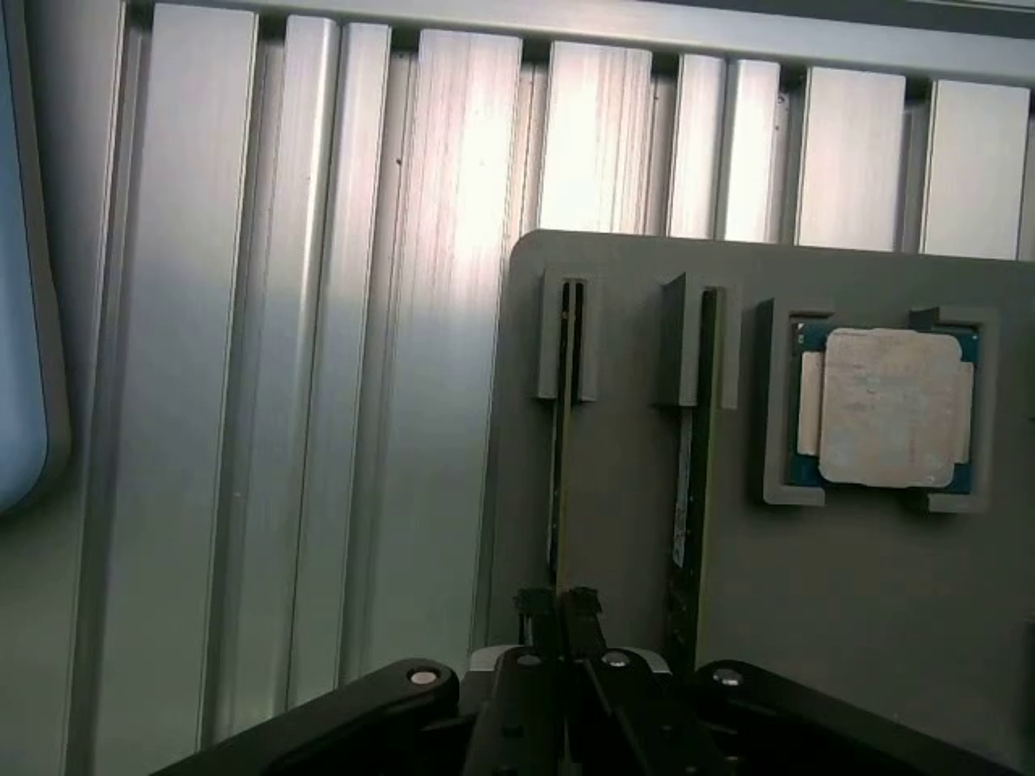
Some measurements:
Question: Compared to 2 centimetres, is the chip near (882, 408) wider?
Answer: yep

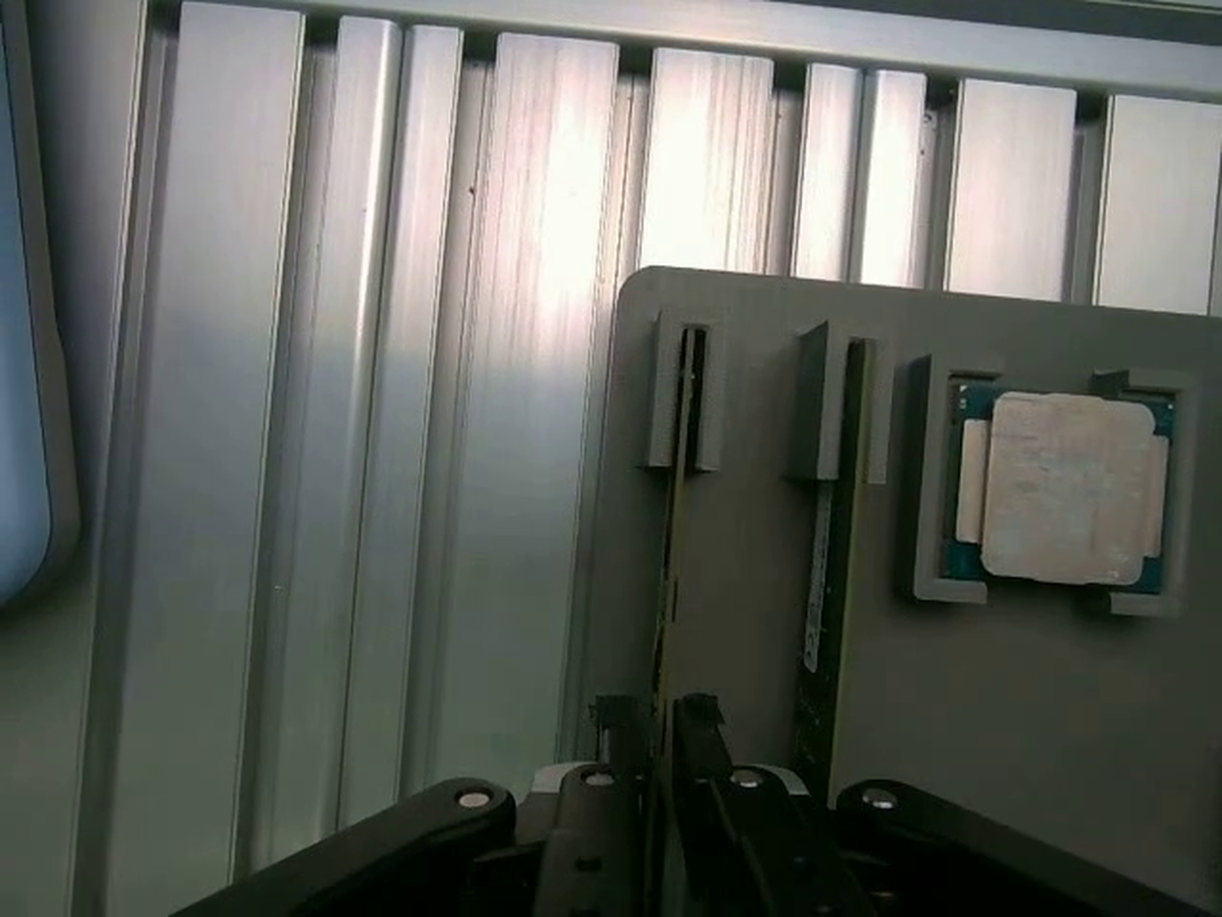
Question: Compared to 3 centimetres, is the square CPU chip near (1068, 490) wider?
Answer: yep

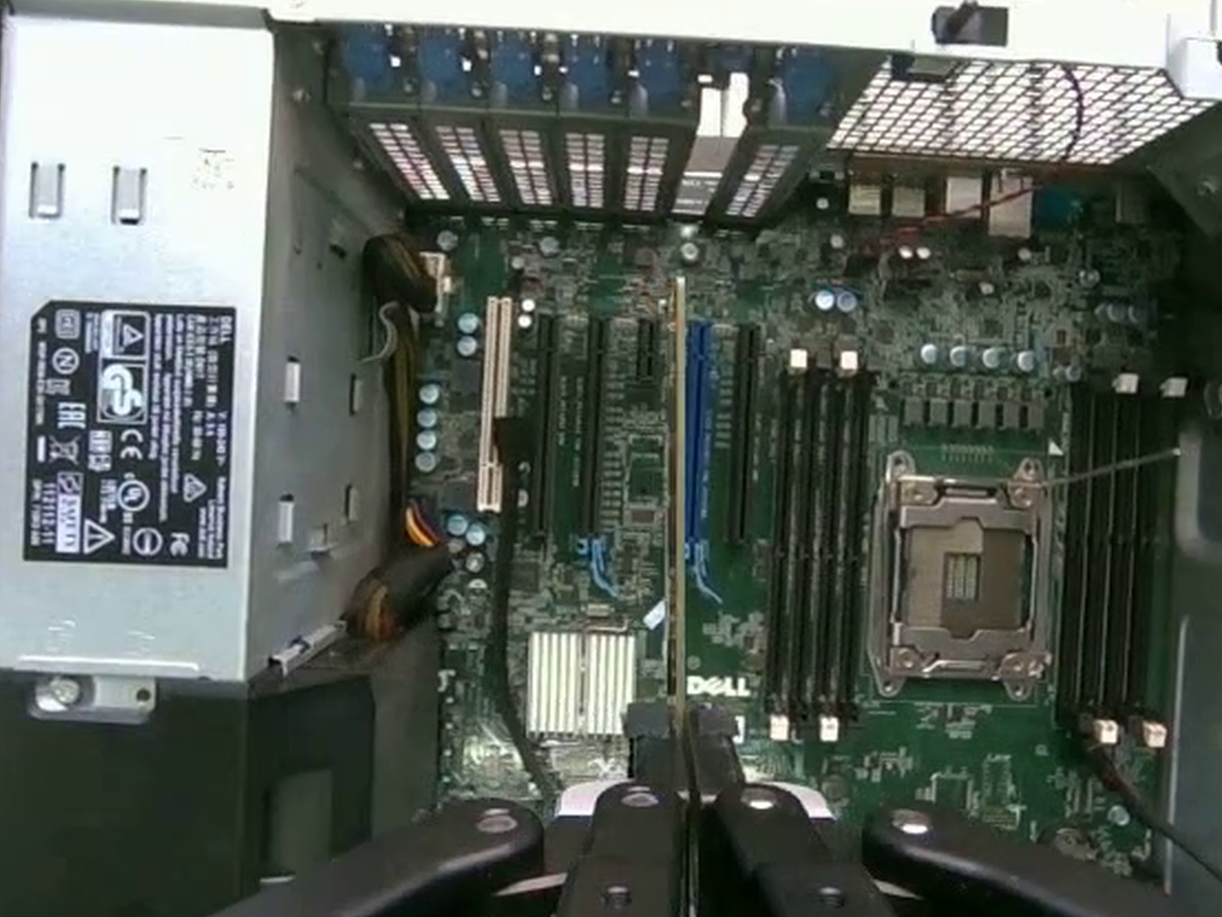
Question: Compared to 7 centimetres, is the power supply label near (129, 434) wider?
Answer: nope

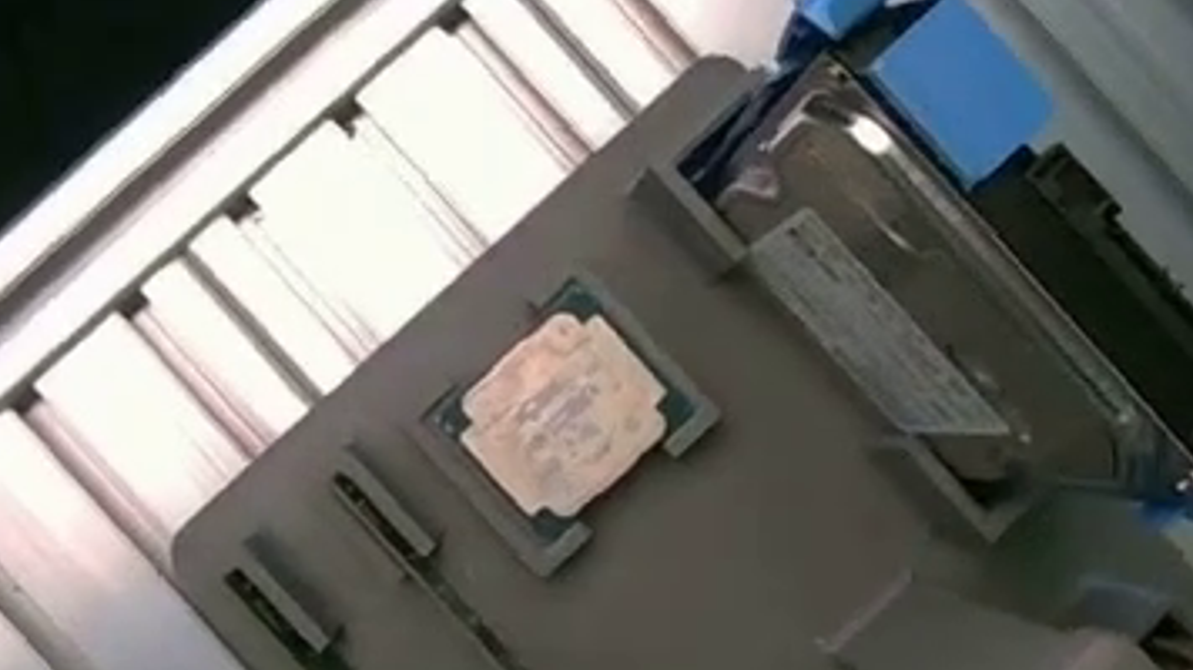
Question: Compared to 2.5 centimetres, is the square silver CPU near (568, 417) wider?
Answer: yep

